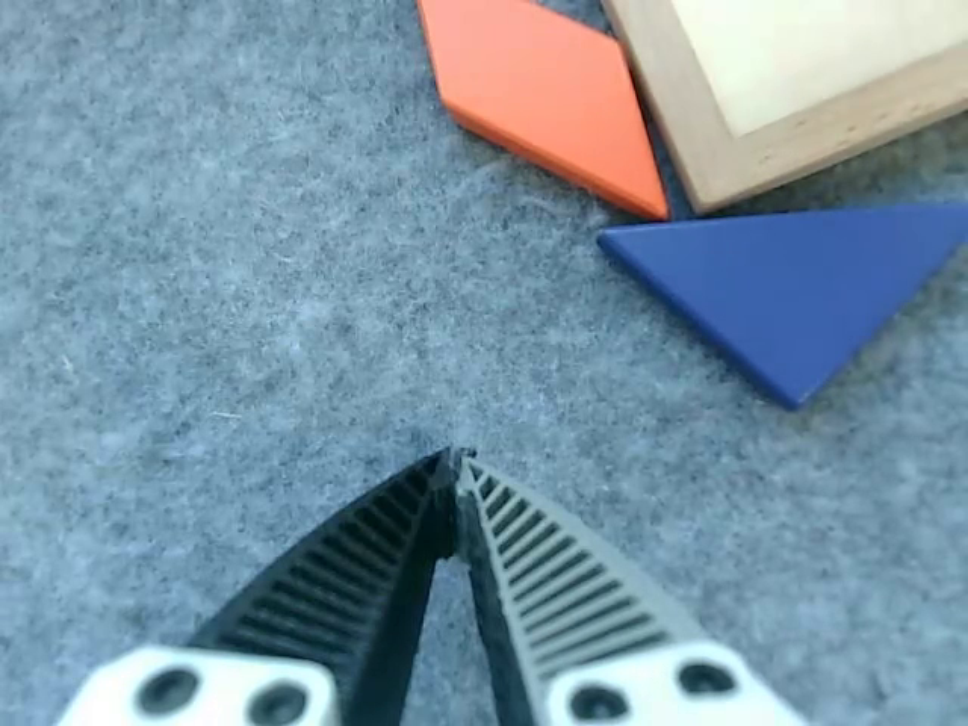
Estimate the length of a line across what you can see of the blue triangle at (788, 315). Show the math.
Actual size ≈ 3.4 cm
Edge pixels: (781, 214), (795, 407)
Size in pixels = √((795 - 781)² + (407 - 214)²) = 194 px
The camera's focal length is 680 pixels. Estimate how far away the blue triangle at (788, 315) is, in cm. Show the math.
Distance from the camera = focal length · actual size / size in pixels = 680 · 3.4 / 194 = 11.9 cm
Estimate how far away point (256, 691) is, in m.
0.070
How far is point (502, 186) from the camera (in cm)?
13.9
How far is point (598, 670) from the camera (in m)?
0.073
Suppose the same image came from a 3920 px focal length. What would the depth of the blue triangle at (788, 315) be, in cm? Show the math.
Distance from the camera = focal length · actual size / size in pixels = 3920 · 3.4 / 194 = 68.7 cm
